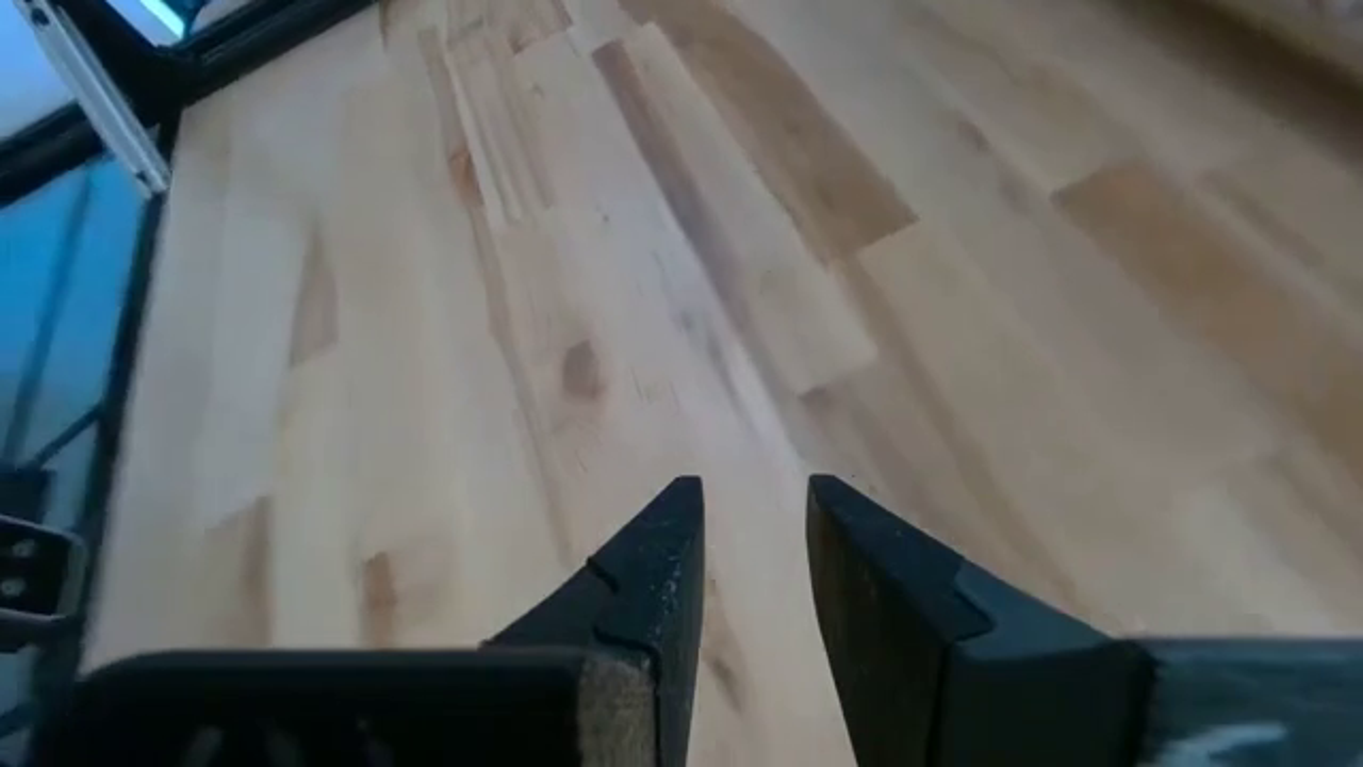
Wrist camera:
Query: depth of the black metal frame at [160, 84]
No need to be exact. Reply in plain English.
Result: From where the picture was taken, the black metal frame at [160, 84] is about 54 cm away.
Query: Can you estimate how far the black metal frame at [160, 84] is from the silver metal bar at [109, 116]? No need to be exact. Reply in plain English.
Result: The vector from the silver metal bar at [109, 116] to the black metal frame at [160, 84] has a length of 7 cm.
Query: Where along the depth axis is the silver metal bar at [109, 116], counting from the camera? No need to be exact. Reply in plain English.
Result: The camera is separated from the silver metal bar at [109, 116] by 49 cm.
